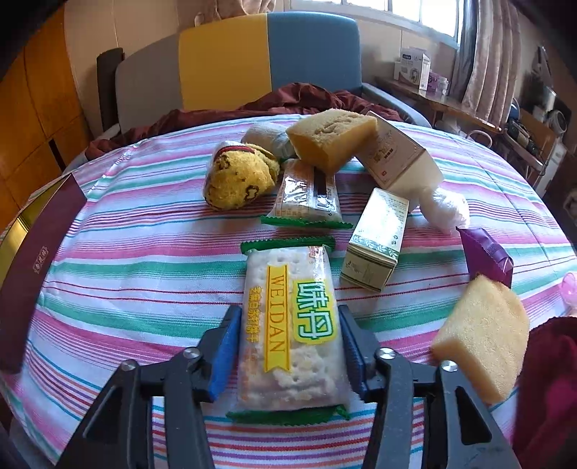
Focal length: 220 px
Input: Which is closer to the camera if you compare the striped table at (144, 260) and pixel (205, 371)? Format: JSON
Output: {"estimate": "pixel (205, 371)"}
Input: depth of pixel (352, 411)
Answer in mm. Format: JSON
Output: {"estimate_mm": 85}
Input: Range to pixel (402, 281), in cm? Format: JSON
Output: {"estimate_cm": 13.4}
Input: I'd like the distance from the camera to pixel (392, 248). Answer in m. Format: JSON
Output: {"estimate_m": 0.116}
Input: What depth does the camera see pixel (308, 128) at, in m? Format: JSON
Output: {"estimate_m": 0.173}
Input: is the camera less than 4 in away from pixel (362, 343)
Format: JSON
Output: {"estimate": true}
